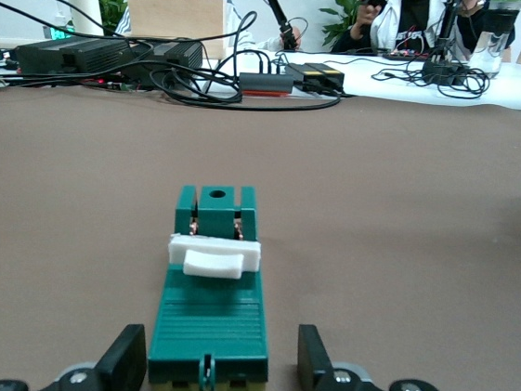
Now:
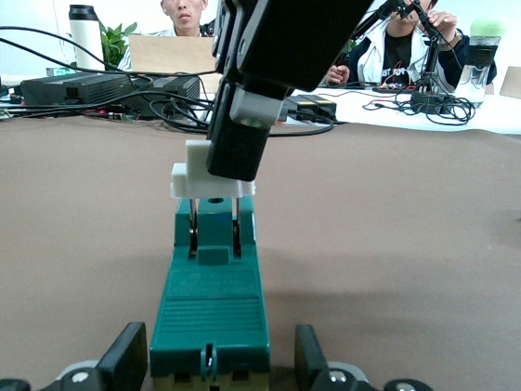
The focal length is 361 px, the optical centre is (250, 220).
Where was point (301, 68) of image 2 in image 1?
moved
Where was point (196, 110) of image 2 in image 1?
[198, 80]
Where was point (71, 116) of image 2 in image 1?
[68, 86]
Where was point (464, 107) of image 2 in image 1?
[478, 78]
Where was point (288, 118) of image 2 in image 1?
[293, 89]
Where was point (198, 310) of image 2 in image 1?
[196, 316]
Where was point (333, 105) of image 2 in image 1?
[341, 75]
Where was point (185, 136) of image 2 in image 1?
[186, 109]
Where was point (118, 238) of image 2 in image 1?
[117, 225]
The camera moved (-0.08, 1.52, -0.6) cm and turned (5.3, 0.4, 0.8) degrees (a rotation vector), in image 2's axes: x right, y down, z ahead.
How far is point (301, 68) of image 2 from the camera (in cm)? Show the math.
Match in image 1: it moved, so can't triangulate
Depth ≈ 13.4 cm
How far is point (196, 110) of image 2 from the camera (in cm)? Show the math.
Match in image 1: (198, 80)
Lens distortion: small
Without the rotation = (198, 80) rotated by (-5.3, -0.4, -0.8) degrees = (195, 118)
Disparity in y = 118 - 110 = 8 px, too small to triangulate
Depth ≈ 64.9 cm
